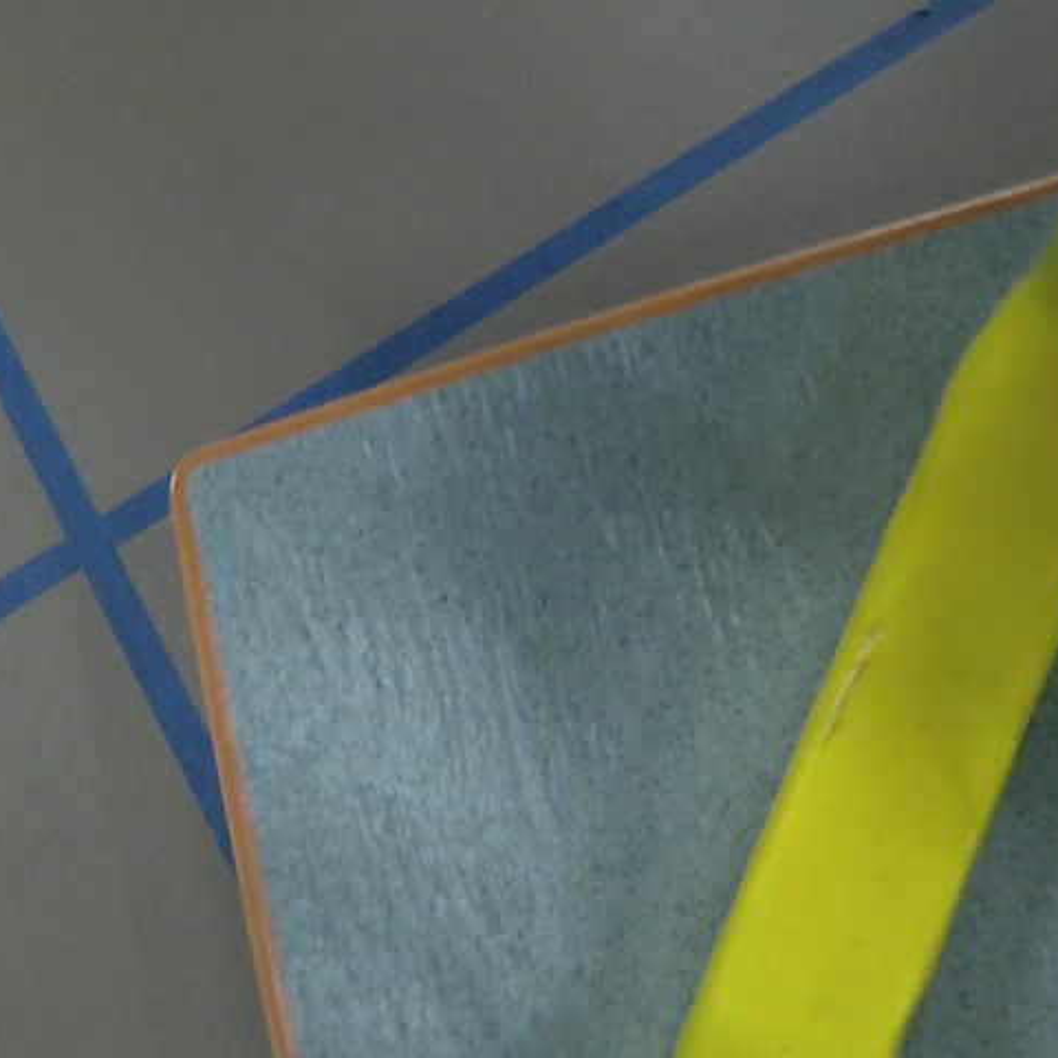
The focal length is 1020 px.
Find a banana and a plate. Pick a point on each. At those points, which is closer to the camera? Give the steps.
Banana: pixel (942, 730), depth: about 18.4 cm
Plate: pixel (479, 730), depth: about 20.4 cm
Compare the depths: 18.4 < 20.4
Answer: banana
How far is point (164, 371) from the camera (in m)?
0.260
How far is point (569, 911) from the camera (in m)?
0.196
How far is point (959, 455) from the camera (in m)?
0.190
